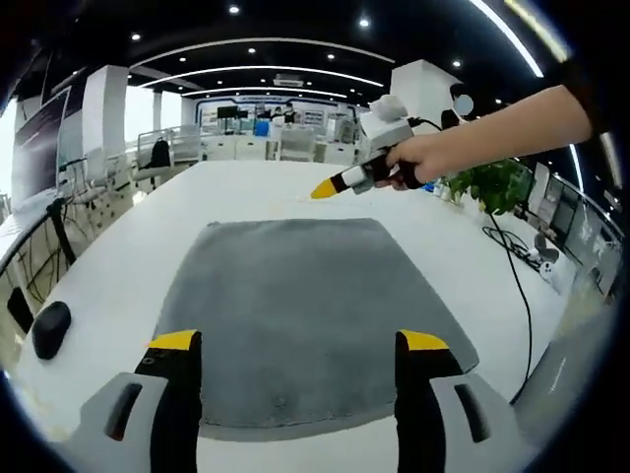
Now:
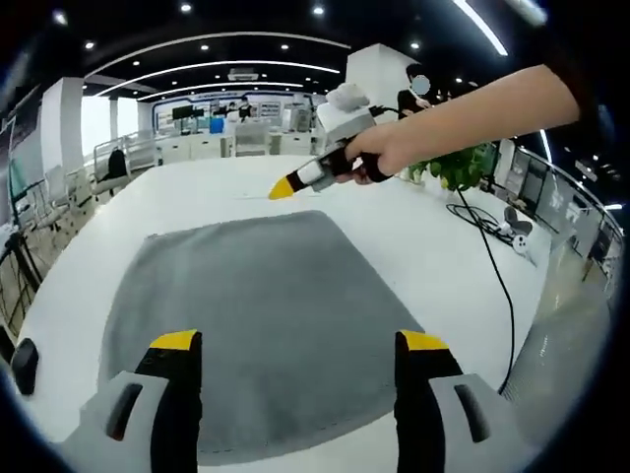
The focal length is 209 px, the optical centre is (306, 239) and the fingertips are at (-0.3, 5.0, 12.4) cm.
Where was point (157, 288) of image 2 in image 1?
[220, 271]
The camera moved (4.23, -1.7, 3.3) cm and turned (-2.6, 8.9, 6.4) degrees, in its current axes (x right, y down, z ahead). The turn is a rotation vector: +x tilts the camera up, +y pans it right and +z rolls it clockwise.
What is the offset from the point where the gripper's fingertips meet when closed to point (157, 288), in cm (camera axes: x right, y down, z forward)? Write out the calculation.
In image 1: (220, 271)
Lens distortion: too large to triangulate
Estimated depth ~ 21.6 cm
Right of the camera ~ -19.6 cm
Down from the camera ~ 6.4 cm
Offset = (right, down, depth) - fingertips = (-19.6, 6.4, 21.6) - (-0.3, 5.0, 12.4) = (-19.3, 1.4, 9.2) cm
Would the fingertips close on that exact spot? no
